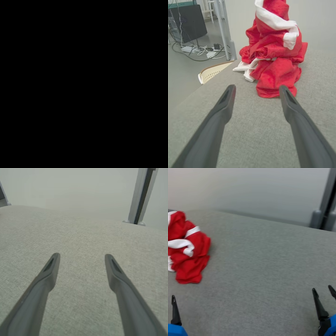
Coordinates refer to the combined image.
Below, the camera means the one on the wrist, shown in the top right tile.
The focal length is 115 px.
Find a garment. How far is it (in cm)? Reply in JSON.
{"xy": [275, 53], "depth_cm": 20.4}
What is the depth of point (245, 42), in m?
0.894
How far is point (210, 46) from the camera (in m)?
1.599
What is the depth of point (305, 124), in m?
0.067
